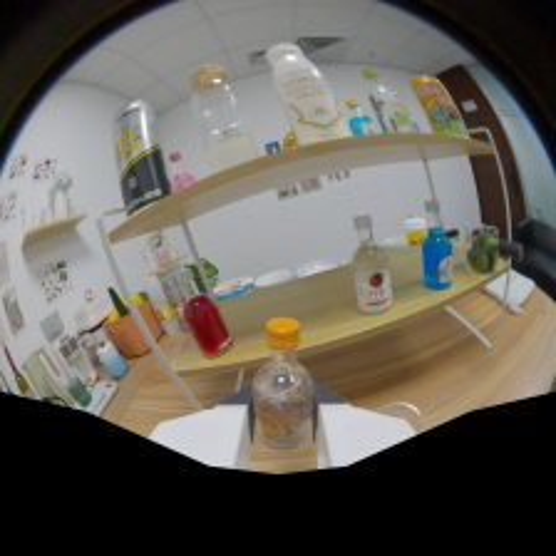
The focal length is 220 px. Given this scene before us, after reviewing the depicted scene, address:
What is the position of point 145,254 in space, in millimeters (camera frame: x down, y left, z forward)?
(-166, 878, 1235)

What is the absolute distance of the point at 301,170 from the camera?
206 millimetres

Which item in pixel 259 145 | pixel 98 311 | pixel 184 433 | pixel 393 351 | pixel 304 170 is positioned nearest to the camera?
pixel 184 433

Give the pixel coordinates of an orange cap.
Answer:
(284, 333)

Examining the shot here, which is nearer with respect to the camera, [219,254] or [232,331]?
[232,331]

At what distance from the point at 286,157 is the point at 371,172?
2.060 m

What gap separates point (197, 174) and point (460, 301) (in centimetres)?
216.0

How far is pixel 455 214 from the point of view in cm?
181.9

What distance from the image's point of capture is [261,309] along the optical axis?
0.310 m

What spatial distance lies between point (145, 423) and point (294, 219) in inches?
74.61

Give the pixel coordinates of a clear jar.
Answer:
[227, 122]

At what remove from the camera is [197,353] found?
241mm

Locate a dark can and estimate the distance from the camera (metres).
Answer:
(142, 160), 0.155 metres

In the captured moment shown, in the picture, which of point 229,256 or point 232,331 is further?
point 229,256

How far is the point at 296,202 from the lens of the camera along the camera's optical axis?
74.46 inches

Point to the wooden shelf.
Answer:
(311, 167)

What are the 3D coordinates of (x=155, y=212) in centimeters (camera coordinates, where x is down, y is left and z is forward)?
(-5.9, 10.7, 16.0)

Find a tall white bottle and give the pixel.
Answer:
(304,93)

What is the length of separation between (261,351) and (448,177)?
2.762 meters

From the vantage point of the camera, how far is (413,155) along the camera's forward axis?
21.3 cm

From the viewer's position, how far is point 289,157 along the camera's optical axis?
0.145m

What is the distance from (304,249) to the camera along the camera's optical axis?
2041mm

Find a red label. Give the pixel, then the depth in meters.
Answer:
(371, 279), 0.191 meters
